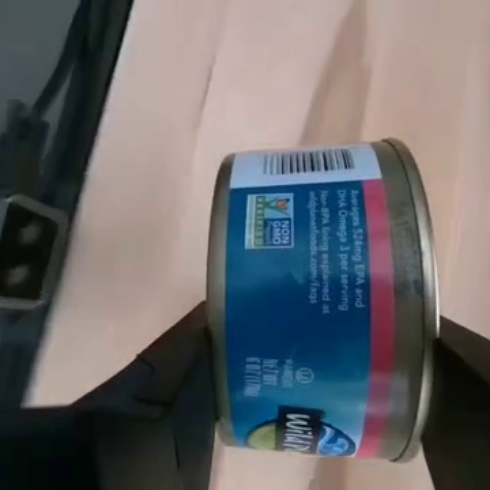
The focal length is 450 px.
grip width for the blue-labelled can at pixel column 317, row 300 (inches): 1.7
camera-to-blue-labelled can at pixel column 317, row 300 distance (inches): 3.4
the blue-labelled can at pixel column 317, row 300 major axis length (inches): 2.7
